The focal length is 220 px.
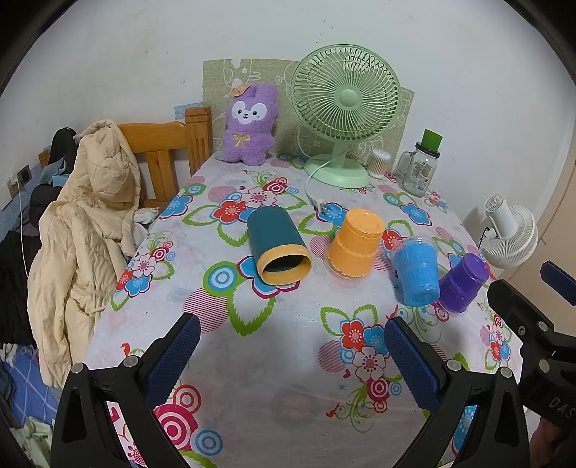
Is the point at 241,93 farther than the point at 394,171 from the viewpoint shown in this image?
No

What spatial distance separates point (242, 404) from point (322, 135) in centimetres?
47.1

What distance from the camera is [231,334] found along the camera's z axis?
0.225 metres

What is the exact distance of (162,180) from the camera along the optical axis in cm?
62.6

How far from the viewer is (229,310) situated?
246mm

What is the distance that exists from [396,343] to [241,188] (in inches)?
16.53

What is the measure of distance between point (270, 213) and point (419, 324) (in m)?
0.257

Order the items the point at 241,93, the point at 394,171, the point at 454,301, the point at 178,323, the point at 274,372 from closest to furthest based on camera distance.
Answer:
the point at 178,323 < the point at 274,372 < the point at 454,301 < the point at 241,93 < the point at 394,171

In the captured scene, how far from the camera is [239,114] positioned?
0.460m

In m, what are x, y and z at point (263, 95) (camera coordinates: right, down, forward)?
(-0.066, -0.388, 0.450)

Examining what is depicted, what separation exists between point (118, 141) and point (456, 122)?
3.538 ft

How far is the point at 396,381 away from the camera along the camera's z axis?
0.645 ft

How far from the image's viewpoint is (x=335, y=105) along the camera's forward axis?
0.336 meters

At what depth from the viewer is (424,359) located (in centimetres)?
6.8

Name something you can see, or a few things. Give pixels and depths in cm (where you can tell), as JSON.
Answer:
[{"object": "white fan", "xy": [509, 232]}, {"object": "flowered tablecloth", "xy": [288, 324], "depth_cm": 24.3}, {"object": "purple cup", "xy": [463, 283], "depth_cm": 23.5}, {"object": "beige coat", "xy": [83, 223]}, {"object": "cotton swab jar", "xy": [380, 164], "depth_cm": 54.0}, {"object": "blue cup", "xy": [416, 272], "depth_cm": 25.5}]

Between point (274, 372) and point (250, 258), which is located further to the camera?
point (250, 258)

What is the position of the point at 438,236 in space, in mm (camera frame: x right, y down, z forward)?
(324, -32, 404)

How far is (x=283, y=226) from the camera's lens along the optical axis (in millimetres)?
279
